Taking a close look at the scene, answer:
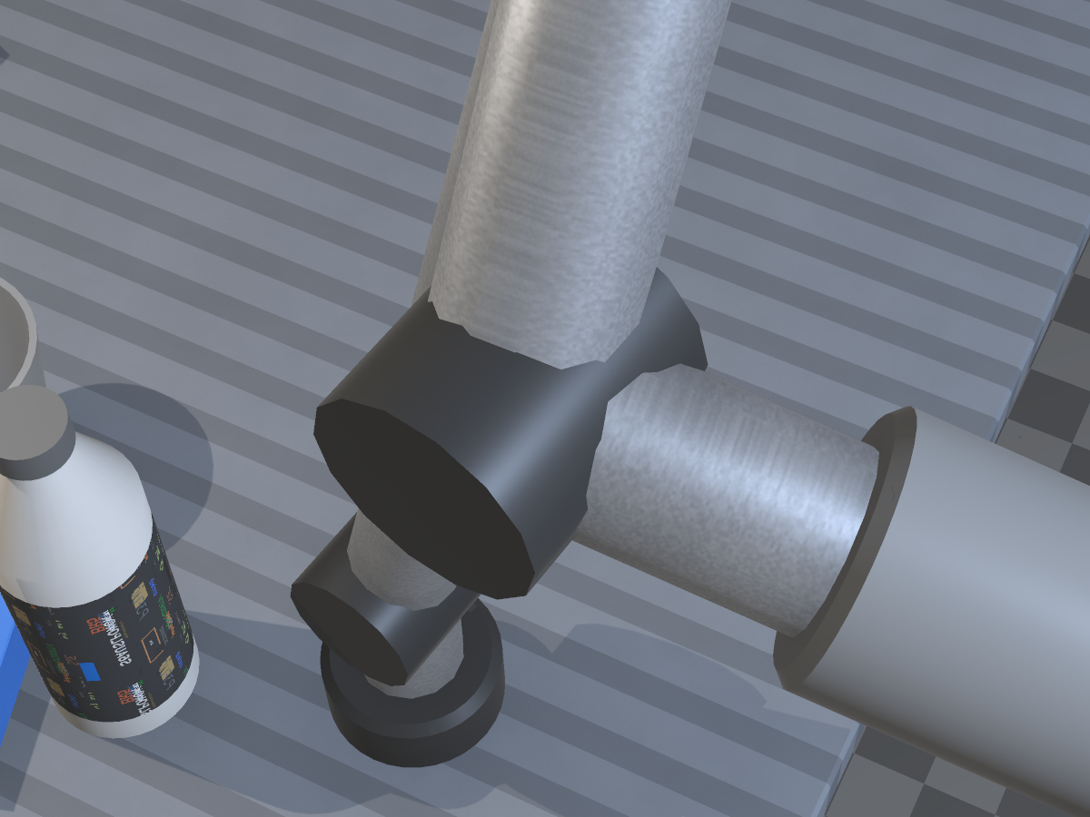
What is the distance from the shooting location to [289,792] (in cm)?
83.3

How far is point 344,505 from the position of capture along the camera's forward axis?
905mm

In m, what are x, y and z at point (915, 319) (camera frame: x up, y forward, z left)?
(0.039, 0.952, -0.165)

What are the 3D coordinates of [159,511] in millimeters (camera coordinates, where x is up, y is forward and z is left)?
(-44, 905, 163)

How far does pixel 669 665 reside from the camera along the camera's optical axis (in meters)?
0.860

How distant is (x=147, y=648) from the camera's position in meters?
0.803

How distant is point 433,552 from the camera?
0.427 metres

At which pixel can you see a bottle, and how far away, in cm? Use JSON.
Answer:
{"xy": [88, 574], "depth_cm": 74.3}

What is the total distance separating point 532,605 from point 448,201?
0.374 m

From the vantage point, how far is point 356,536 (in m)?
0.731

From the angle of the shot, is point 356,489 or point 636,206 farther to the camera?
point 356,489

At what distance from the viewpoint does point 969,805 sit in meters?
1.545

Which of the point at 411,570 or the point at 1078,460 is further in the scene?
the point at 1078,460

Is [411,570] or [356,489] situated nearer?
[356,489]

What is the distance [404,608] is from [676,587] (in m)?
0.167

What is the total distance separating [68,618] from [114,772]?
0.334ft

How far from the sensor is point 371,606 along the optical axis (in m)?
0.744

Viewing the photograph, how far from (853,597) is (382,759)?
0.462 m
